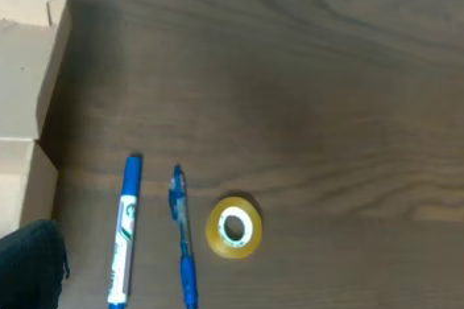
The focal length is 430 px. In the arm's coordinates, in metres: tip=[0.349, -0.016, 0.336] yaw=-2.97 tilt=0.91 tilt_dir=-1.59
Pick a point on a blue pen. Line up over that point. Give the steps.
Blue pen: at (177, 197)
Going straight down, the gripper lands at: (179, 295)
Offset right in the picture: about -0.011 m
Offset up in the picture: about 0.089 m
Picture right, in the arm's axes = (cos(yaw), sin(yaw)) = (cos(-2.97), sin(-2.97)) = (-0.985, -0.171)
Picture up, in the arm's axes = (-sin(yaw), cos(yaw)) = (0.171, -0.985)
Move = offset right * picture right + offset up * picture up = -0.011 * (-0.985, -0.171) + 0.089 * (0.171, -0.985) = (0.026, -0.086) m
Goal = tip + move = (0.349, -0.016) + (0.026, -0.086) = (0.375, -0.102) m
Length of the move = sqrt(0.026^2 + (-0.086)^2) = 0.090 m
Already lined up (within 0.02 m)? 0.090 >= 0.02, so no
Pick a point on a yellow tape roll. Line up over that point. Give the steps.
Yellow tape roll: at (233, 246)
Going straight down, the gripper lands at: (179, 295)
Offset right in the picture: about 0.046 m
Offset up in the picture: about 0.044 m
Picture right, in the arm's axes = (cos(yaw), sin(yaw)) = (cos(-2.97), sin(-2.97)) = (-0.985, -0.171)
Picture up, in the arm's axes = (-sin(yaw), cos(yaw)) = (0.171, -0.985)
Move = offset right * picture right + offset up * picture up = 0.046 * (-0.985, -0.171) + 0.044 * (0.171, -0.985) = (-0.038, -0.051) m
Goal = tip + move = (0.349, -0.016) + (-0.038, -0.051) = (0.311, -0.067) m
Length of the move = sqrt((-0.038)^2 + (-0.051)^2) = 0.064 m
Already lined up (within 0.02 m)? 0.064 >= 0.02, so no
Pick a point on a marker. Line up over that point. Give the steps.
Marker: at (124, 230)
Going straight down, the gripper lands at: (179, 295)
Offset right in the picture: about -0.057 m
Offset up in the picture: about 0.053 m
Picture right, in the arm's axes = (cos(yaw), sin(yaw)) = (cos(-2.97), sin(-2.97)) = (-0.985, -0.171)
Picture up, in the arm's axes = (-sin(yaw), cos(yaw)) = (0.171, -0.985)
Move = offset right * picture right + offset up * picture up = -0.057 * (-0.985, -0.171) + 0.053 * (0.171, -0.985) = (0.065, -0.042) m
Goal = tip + move = (0.349, -0.016) + (0.065, -0.042) = (0.414, -0.058) m
Length of the move = sqrt(0.065^2 + (-0.042)^2) = 0.077 m
Already lined up (within 0.02 m)? 0.077 >= 0.02, so no
